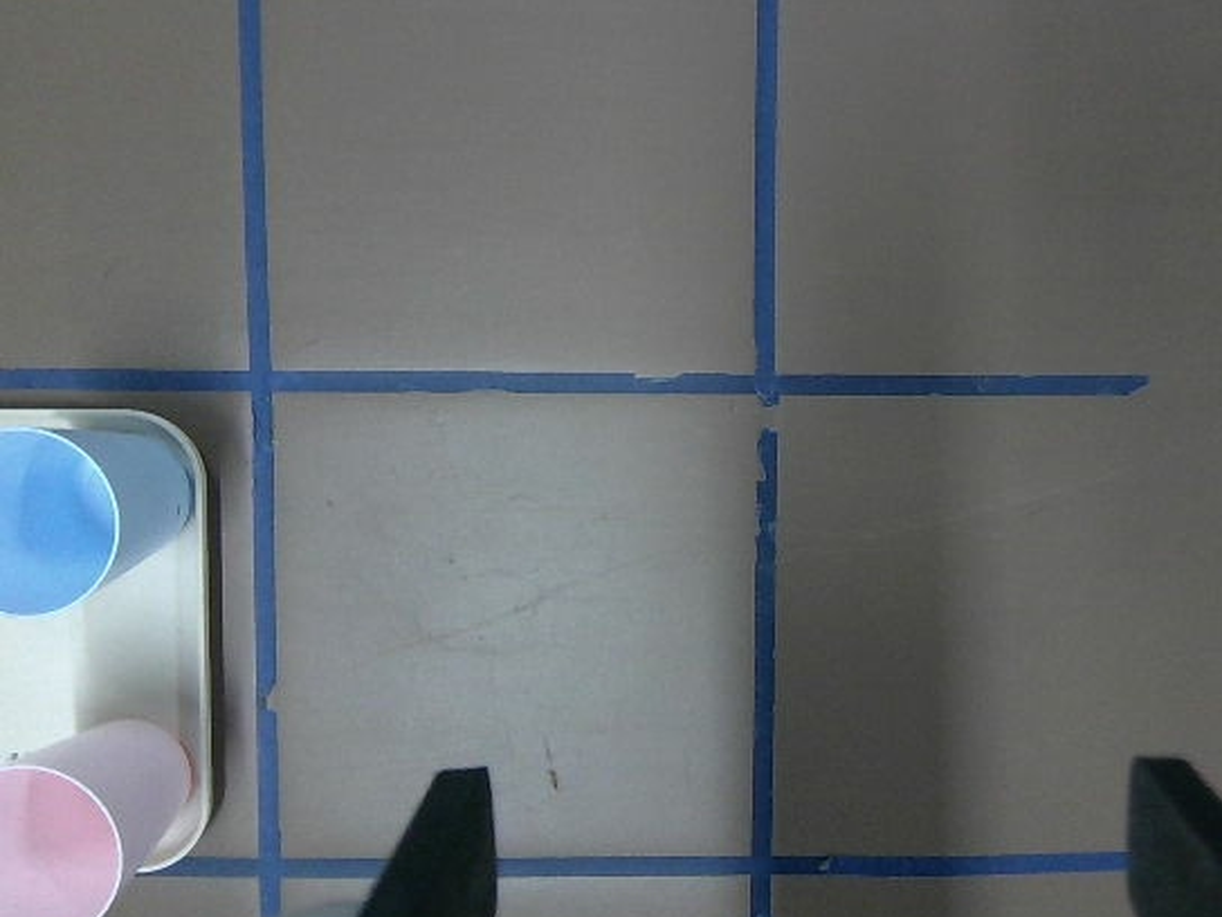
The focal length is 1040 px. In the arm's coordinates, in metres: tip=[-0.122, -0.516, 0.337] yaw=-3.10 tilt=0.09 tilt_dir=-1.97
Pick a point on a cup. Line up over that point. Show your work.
Cup: at (81, 497)
Spot straight below the gripper: (729, 510)
Offset right in the image ≈ -0.301 m
Offset up in the image ≈ 0.016 m
Image right, in the arm's axes = (cos(yaw), sin(yaw)) = (cos(-3.10), sin(-3.10)) = (-0.999, -0.042)
Image up, in the arm's axes = (-sin(yaw), cos(yaw)) = (0.042, -0.999)
Move = offset right * image right + offset up * image up = -0.301 * (-0.999, -0.042) + 0.016 * (0.042, -0.999) = (0.301, -0.003) m
New position = tip + move = (-0.122, -0.516) + (0.301, -0.003) = (0.179, -0.519) m
Distance to move = sqrt(0.301^2 + (-0.003)^2) = 0.301 m
Lined up before moving (within 0.02 m)? 0.301 >= 0.02, so no
